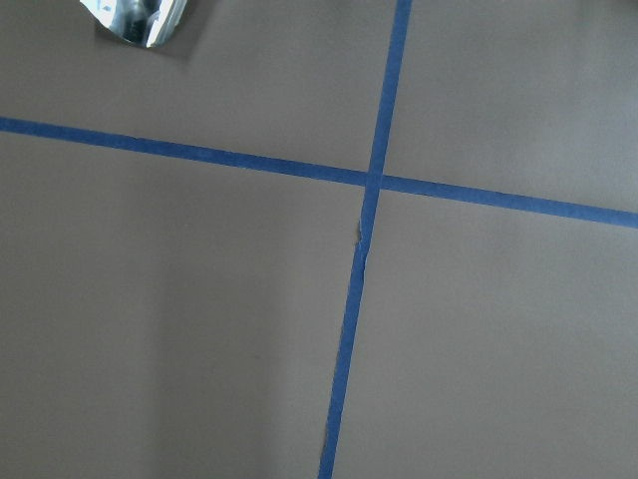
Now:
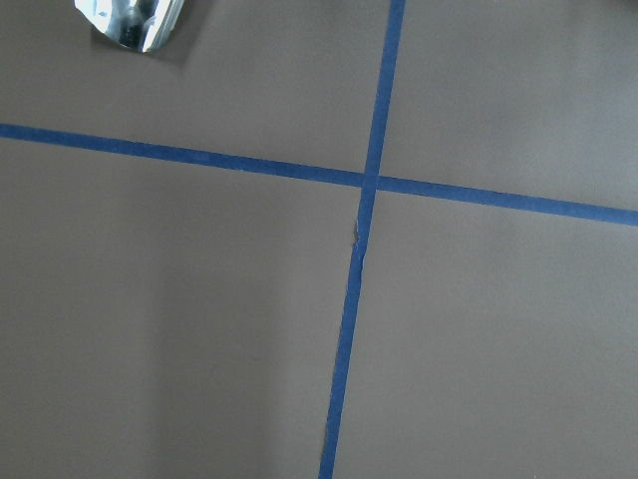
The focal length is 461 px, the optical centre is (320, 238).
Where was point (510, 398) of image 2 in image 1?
[512, 400]
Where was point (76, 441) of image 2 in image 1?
[75, 437]
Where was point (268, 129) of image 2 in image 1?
[272, 126]
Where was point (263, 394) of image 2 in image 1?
[264, 393]
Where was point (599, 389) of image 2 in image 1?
[601, 393]
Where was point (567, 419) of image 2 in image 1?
[569, 422]
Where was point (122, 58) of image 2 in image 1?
[125, 53]
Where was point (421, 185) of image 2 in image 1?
[425, 184]
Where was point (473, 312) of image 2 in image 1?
[475, 314]
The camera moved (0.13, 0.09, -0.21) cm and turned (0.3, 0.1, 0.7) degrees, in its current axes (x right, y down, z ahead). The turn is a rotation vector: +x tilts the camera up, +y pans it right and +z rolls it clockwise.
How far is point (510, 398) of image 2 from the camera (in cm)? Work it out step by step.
Same point in image 1: (512, 400)
Lens distortion: small
Without the rotation = (512, 400) rotated by (-0.3, -0.1, -0.7) degrees = (513, 400)
Parallax in x = 513 - 510 = 3 px, too small to triangulate
Depth by eye ≈ 33.5 cm
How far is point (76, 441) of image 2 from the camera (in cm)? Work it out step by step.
Same point in image 1: (75, 437)
Lens distortion: small
Without the rotation = (75, 437) rotated by (-0.3, -0.1, -0.7) degrees = (76, 443)
Parallax in y = 443 - 441 = 2 px, too small to triangulate
Depth by eye ≈ 34.7 cm
